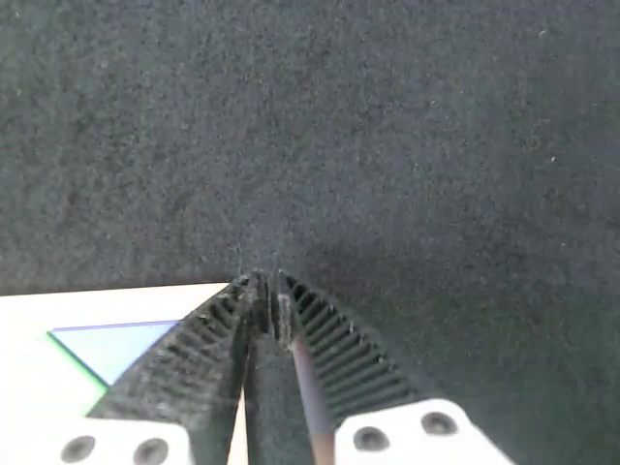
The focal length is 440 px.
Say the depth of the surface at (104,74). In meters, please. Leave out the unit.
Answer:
0.155
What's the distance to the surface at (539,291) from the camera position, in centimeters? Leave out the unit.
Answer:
15.6
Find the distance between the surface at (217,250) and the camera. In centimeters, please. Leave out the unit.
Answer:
15.1
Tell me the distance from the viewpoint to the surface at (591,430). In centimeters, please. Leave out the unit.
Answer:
15.2
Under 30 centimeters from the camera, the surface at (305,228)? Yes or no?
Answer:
Yes.
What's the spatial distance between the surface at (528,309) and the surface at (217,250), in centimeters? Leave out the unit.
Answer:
11.1
